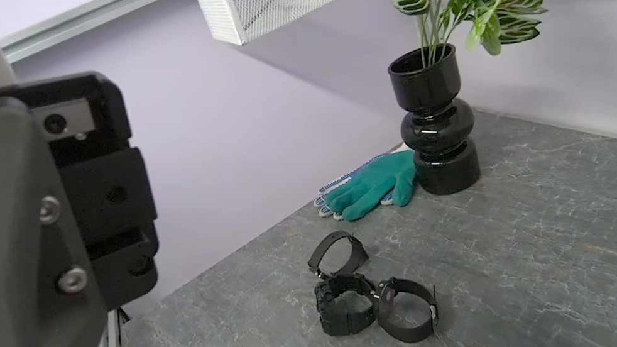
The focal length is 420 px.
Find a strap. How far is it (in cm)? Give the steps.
Location: (395, 285)
Edge pixels: (401, 341), (412, 280)
Size in the image = √((412 - 401)² + (341 - 280)²) = 62 px
True size ≈ 6.7 cm
Distance = focal length × true size / size in the image = 420 × 6.7 / 62 = 45.4 cm
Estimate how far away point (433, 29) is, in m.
0.473
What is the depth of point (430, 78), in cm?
53.4
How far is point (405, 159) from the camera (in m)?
0.683
